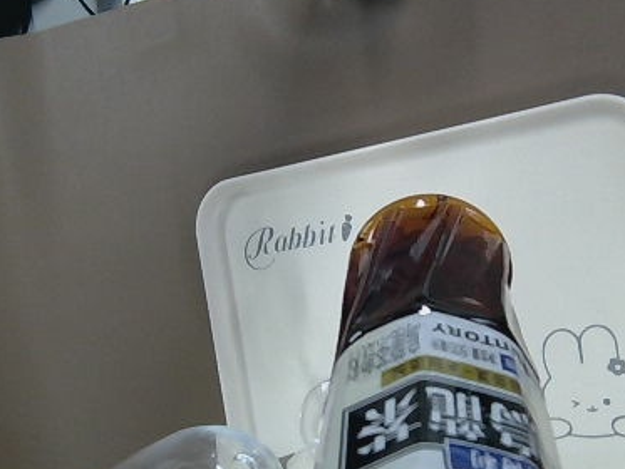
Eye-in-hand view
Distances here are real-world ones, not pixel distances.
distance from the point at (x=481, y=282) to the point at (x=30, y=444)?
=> approx 57.4 centimeters
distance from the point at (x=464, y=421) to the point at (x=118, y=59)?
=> approx 49.7 centimeters
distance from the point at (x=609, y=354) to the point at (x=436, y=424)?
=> approx 29.3 centimeters
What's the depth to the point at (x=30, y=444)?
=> Maybe 66.6 centimeters.
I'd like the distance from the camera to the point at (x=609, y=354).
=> Its depth is about 41.1 centimeters.
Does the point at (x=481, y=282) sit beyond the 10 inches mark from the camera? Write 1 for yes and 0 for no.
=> 0
